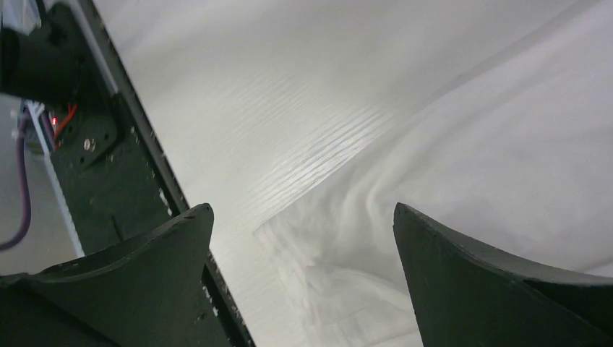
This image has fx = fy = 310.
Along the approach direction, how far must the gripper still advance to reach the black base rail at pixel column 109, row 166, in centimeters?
12.1 centimeters
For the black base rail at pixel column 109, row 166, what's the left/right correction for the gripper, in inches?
7.7 inches to the left
